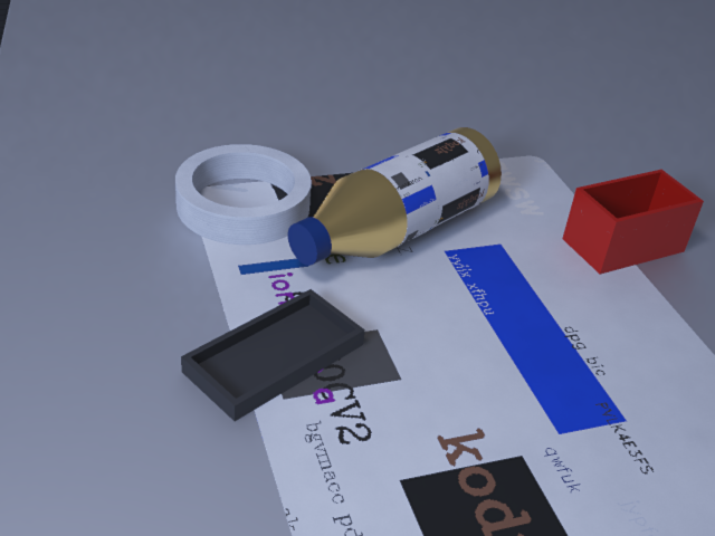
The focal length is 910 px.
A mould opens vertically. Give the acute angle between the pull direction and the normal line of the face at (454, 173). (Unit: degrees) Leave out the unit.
46

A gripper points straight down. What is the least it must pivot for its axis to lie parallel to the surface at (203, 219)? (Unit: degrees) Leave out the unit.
0

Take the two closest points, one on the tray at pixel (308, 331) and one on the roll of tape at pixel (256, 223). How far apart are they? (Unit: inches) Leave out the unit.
2.9

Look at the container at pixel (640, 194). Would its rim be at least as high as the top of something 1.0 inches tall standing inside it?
yep

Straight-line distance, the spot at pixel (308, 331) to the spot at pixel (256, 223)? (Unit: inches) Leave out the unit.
4.1

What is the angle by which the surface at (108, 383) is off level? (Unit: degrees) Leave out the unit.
0

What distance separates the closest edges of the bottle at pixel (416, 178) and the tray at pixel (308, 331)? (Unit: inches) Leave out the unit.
0.7

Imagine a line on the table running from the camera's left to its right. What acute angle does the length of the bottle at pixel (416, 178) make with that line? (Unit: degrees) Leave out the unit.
44

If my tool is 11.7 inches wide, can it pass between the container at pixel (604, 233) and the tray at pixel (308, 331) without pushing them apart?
nope

